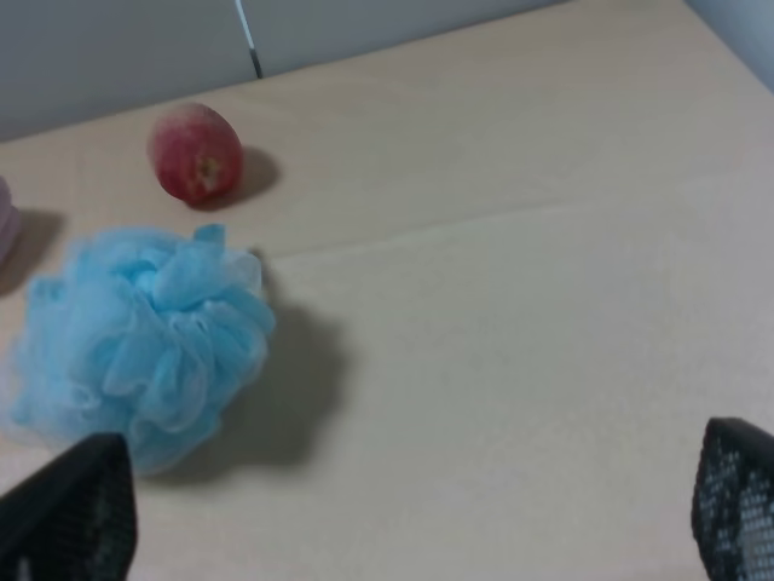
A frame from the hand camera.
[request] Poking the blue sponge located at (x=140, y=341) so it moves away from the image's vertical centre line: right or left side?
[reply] Right
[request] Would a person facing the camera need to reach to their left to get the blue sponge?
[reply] No
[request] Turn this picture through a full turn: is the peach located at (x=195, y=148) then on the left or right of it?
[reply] Left
